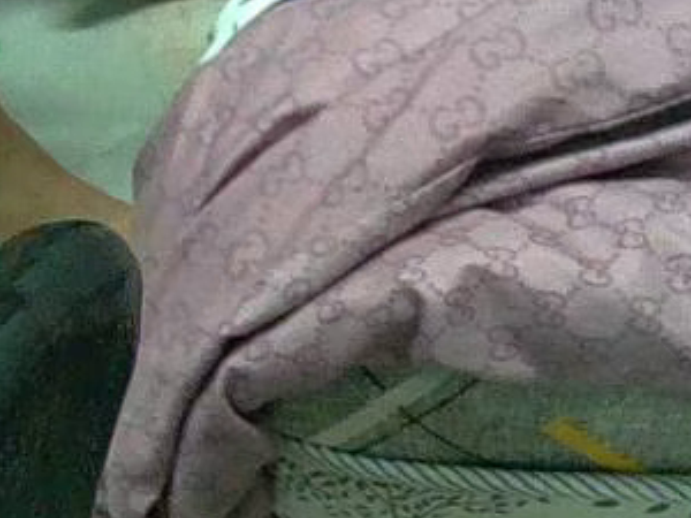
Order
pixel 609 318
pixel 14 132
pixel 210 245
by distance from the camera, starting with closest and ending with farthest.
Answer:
pixel 609 318 → pixel 210 245 → pixel 14 132

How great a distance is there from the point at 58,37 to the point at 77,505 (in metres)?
1.102

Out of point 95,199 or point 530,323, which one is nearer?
point 530,323

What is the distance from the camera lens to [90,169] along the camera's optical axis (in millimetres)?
956

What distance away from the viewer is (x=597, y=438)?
290 mm

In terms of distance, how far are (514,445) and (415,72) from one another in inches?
4.79

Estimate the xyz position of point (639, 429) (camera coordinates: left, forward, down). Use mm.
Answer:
(-88, 281, 51)

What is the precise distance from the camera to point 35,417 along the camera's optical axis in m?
0.073

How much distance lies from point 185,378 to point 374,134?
89 millimetres

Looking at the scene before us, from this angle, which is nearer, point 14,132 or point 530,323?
point 530,323

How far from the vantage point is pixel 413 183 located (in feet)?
0.840

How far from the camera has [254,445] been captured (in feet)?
0.944

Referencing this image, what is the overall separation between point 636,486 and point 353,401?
0.313 feet

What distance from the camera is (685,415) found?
269 mm

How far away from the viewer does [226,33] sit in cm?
39.5

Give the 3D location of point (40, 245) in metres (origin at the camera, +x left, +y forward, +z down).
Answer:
(0.029, 0.088, -0.001)

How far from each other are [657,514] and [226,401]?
160 mm

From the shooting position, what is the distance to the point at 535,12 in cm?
27.2

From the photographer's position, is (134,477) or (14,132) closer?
(134,477)

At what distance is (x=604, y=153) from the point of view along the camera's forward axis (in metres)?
0.264

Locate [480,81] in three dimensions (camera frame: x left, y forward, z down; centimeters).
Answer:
(-3.8, 26.4, -5.0)

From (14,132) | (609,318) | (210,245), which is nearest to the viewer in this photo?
(609,318)

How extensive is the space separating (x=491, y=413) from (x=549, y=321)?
5.3 cm
